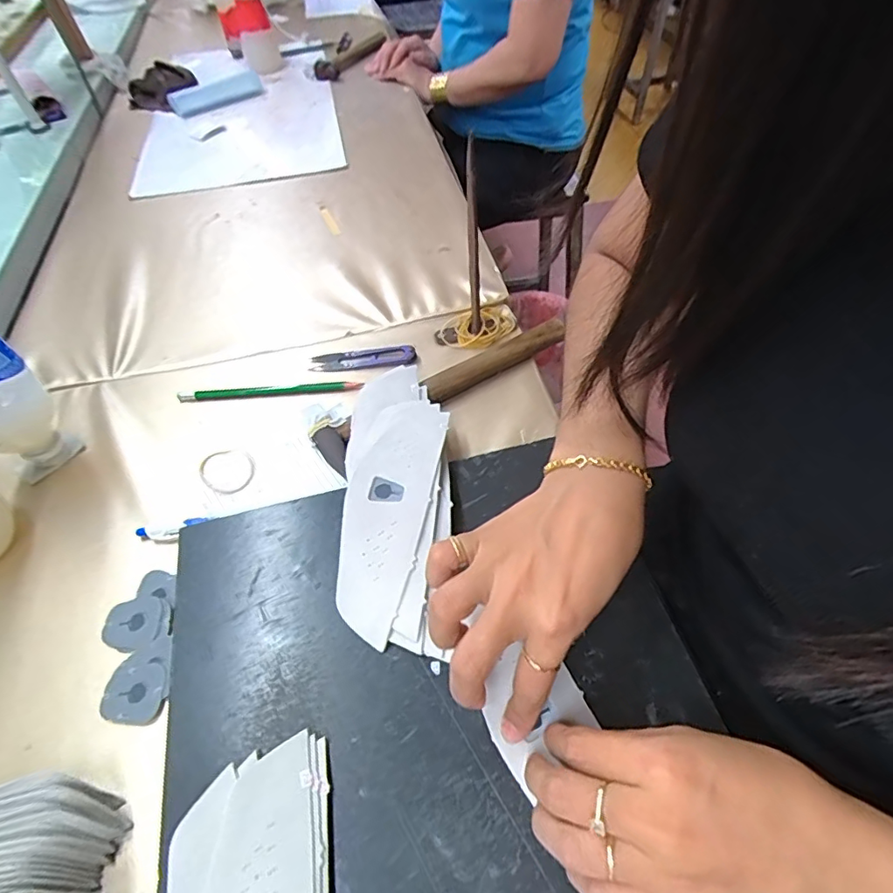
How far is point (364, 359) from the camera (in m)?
0.496
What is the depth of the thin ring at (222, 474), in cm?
42.9
